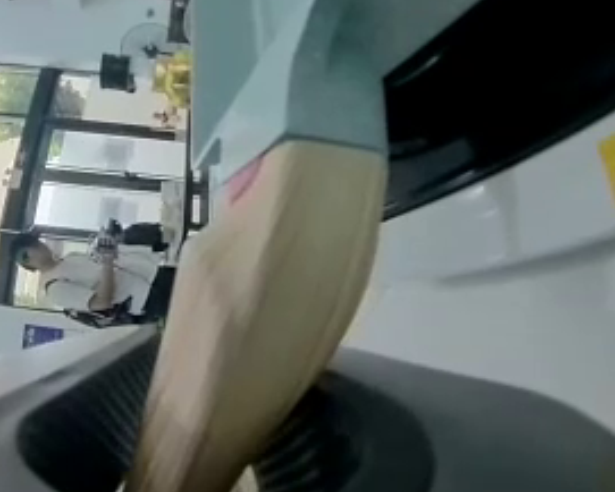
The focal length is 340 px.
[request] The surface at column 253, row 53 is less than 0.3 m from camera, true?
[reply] Yes
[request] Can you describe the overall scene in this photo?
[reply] A tool with a pale blue upper part and beige lower part fills the middle of the view, with dark ribbed gripper parts below it and a glossy black curved object at the upper right. In the background, turned sideways, a person in a light top sits in a bright room with large windows.
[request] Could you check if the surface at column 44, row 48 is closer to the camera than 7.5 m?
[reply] Yes
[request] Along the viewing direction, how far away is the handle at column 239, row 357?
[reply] Roughly 0.06 m
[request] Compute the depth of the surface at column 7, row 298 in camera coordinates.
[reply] Roughly 3.31 m
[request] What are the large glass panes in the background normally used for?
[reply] Letting in daylight
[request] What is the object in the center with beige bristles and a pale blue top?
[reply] A brush
